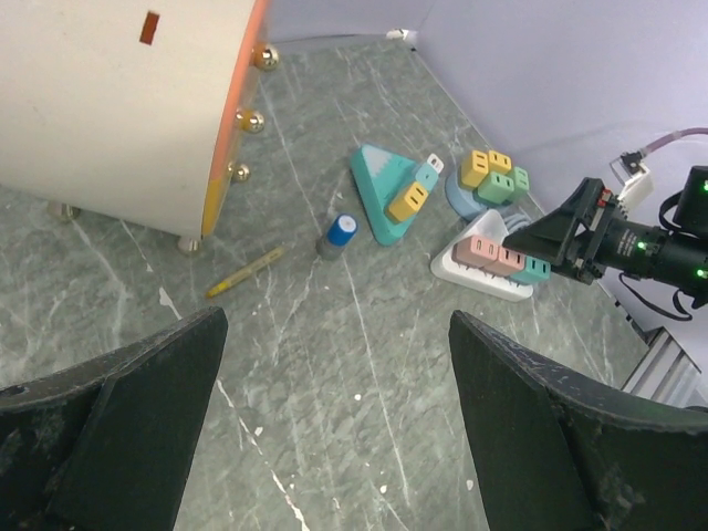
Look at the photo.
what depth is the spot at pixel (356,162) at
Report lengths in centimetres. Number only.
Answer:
58.3
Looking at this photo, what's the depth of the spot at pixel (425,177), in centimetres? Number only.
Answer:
55.5
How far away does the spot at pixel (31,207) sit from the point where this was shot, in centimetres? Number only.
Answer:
42.8
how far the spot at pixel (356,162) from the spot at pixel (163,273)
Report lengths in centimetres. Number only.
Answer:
28.5
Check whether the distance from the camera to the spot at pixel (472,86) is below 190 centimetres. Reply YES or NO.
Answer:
YES.
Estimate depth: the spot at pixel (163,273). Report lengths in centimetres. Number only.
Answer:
45.0
